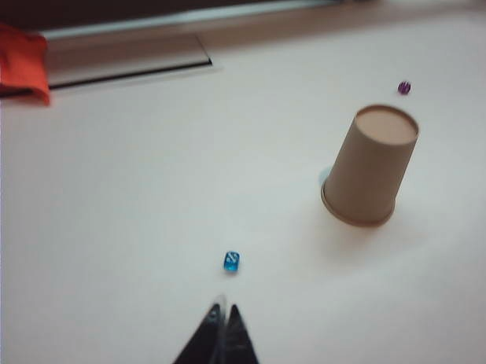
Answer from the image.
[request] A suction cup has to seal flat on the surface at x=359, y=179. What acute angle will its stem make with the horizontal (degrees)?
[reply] 4
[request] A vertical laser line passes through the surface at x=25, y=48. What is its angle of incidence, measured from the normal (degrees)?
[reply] 21
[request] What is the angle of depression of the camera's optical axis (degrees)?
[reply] 48
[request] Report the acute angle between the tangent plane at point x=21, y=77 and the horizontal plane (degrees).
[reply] 9
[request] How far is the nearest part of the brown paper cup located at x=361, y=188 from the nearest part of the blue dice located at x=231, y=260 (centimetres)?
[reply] 10.3
